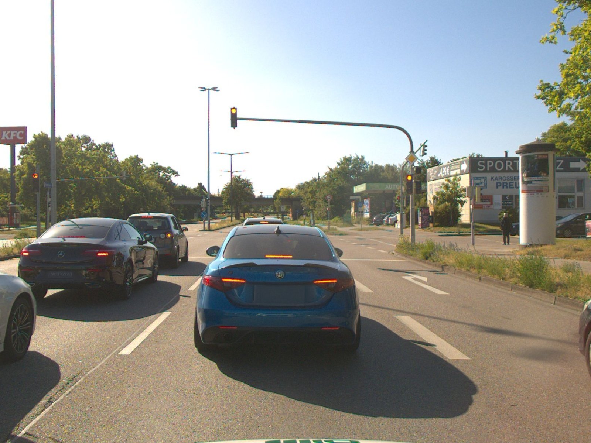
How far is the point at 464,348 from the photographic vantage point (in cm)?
730

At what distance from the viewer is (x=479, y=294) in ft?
42.0

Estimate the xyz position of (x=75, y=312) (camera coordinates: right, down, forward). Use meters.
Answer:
(-3.50, 1.38, 9.44)

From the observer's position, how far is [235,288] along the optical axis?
19.9 ft

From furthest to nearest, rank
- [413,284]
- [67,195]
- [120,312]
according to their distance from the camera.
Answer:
[67,195] → [413,284] → [120,312]

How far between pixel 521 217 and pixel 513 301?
14104 mm

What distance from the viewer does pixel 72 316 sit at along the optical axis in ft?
29.2

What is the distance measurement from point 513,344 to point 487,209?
52.4 m

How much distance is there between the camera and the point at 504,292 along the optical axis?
1307 centimetres

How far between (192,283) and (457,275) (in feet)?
24.9

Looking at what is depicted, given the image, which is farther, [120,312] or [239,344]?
[120,312]

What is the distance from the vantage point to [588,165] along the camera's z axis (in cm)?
1855

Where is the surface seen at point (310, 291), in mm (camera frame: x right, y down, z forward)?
(151, 689, 6132)

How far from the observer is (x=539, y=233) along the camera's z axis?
24246 millimetres

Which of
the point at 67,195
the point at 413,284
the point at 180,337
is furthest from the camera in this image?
the point at 67,195

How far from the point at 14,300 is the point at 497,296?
31.3 ft

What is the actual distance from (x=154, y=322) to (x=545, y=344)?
5.31 meters

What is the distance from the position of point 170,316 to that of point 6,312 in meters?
3.42

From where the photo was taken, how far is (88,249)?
397 inches

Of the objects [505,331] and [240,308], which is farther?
[505,331]

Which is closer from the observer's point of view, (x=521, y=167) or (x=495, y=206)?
(x=521, y=167)

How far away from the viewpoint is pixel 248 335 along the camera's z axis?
6007 millimetres

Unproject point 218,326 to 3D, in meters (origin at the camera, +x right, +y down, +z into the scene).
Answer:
(-0.78, 1.02, 6.05)
